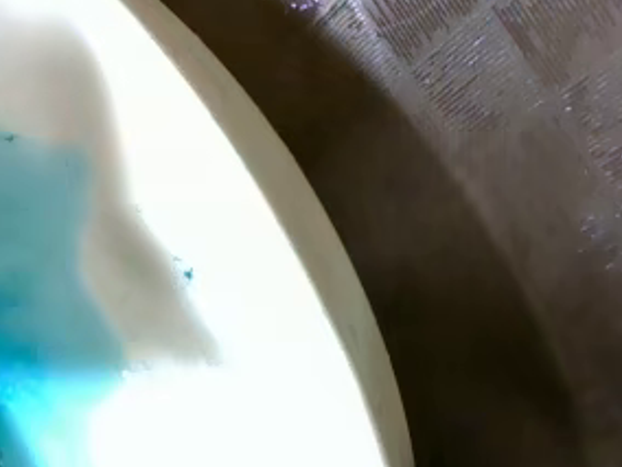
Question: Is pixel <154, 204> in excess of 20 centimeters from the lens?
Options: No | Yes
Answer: No

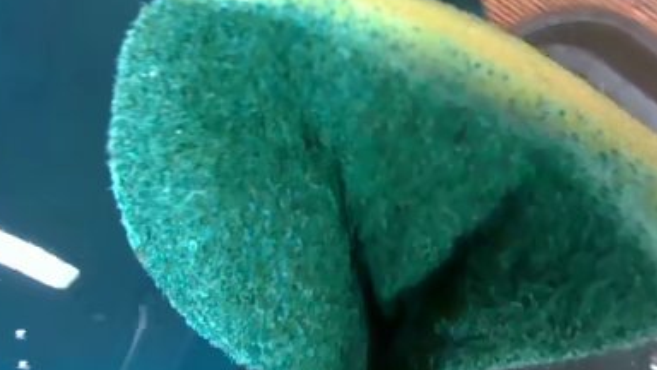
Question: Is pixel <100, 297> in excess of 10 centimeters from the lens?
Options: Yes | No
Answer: Yes

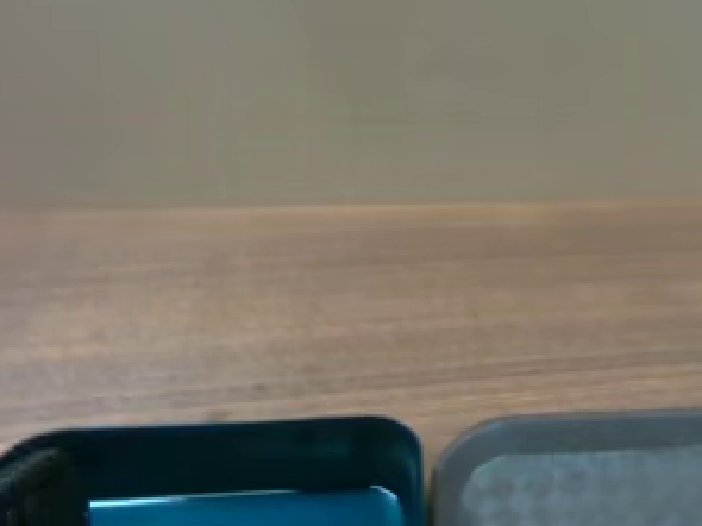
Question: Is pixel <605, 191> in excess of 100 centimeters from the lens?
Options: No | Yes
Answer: No

